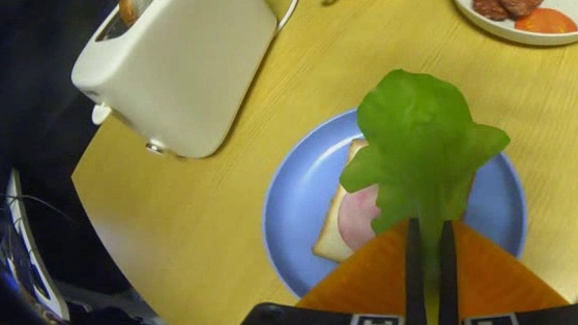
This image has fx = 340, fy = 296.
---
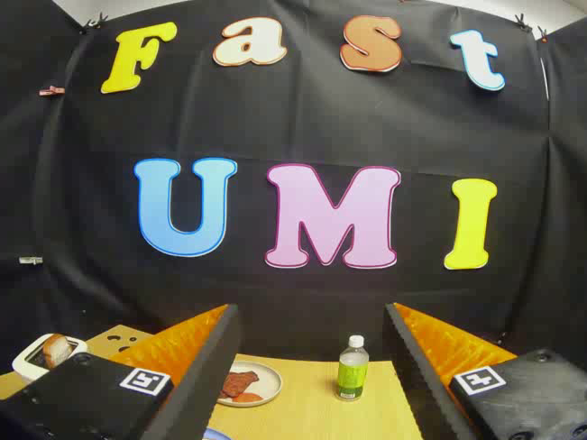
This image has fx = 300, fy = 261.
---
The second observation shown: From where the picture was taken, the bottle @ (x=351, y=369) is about 51 centimetres away.
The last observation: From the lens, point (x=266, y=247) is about 79 centimetres away.
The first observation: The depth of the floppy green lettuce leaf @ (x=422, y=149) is 15 centimetres.
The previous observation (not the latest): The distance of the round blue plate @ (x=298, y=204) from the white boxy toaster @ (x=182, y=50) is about 18 centimetres.
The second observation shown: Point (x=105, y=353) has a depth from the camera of 63 centimetres.
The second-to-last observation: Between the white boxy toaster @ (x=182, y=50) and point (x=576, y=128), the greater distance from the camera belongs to the white boxy toaster @ (x=182, y=50).
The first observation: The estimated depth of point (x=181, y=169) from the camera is 40 centimetres.
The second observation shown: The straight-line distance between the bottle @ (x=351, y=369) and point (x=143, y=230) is 71 centimetres.
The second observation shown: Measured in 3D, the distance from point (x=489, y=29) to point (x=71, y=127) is 165 centimetres.
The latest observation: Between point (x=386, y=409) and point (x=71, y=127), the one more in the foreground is point (x=386, y=409).
